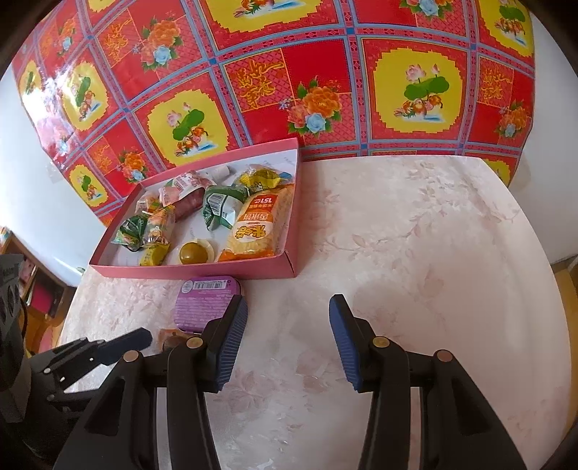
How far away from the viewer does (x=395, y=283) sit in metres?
0.145

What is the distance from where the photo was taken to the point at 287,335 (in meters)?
0.141

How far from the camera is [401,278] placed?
0.145 metres

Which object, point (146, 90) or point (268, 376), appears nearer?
point (268, 376)

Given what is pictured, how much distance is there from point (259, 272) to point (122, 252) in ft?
0.755

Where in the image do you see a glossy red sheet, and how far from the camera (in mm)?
(324, 72), 180 mm

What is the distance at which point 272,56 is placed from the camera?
16.8cm

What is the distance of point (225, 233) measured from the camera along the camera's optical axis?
0.215 m

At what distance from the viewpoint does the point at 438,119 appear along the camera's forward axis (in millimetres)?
193

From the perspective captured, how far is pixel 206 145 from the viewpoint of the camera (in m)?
0.261

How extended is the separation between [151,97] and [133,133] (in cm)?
7.1

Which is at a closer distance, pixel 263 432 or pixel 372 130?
pixel 263 432

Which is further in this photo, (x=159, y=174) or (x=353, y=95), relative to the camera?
(x=159, y=174)

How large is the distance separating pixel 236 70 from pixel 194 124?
3.54 inches

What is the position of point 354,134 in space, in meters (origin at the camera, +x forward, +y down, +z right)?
(0.236, -0.129, 0.077)

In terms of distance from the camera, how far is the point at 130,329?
169 mm

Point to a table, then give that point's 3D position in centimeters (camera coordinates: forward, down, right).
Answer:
(415, 224), at (16.9, -1.5, 10.8)

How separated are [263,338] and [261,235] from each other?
0.253 ft

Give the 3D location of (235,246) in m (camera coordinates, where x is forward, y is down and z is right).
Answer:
(0.172, 0.003, -0.043)
